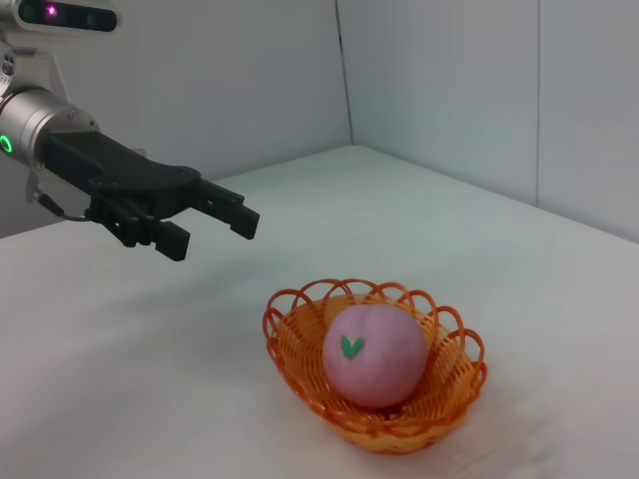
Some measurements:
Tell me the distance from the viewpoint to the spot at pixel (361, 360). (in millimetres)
Approx. 359 mm.
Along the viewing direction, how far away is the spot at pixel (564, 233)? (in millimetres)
Approx. 568 mm.
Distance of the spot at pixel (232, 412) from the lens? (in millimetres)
Approx. 398 mm.
